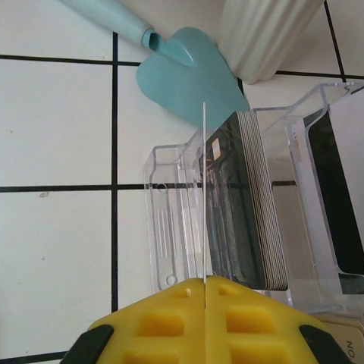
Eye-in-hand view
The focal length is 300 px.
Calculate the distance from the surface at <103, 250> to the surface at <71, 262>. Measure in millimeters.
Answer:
Looks like 20mm.
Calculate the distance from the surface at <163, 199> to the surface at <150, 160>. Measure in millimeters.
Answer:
Looks like 30mm.
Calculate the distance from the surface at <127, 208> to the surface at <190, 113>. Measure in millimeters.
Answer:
Looks like 79mm.
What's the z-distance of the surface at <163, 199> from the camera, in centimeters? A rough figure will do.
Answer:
About 21cm from the camera.
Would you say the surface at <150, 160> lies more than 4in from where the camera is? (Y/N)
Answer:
Y
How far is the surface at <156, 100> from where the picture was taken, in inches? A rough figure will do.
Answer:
It's about 8in away.
